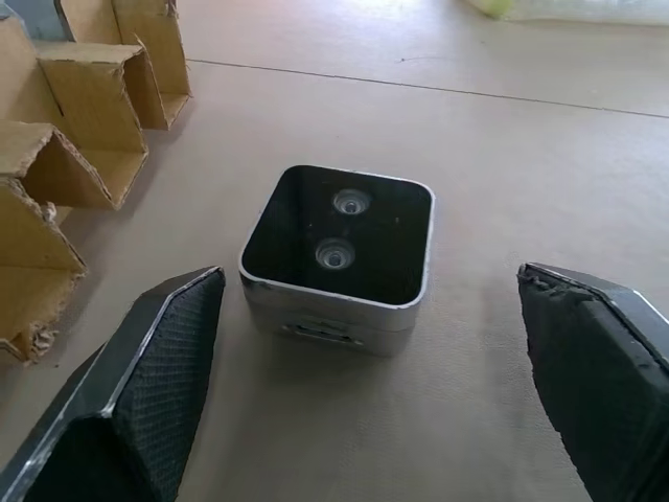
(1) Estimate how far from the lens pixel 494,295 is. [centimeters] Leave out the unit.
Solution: 10.9
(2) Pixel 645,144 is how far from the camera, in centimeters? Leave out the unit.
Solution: 15.6
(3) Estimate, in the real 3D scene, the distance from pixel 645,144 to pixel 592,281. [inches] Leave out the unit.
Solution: 4.5
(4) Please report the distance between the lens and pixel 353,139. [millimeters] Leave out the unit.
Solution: 150
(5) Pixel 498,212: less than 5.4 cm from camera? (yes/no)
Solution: No.
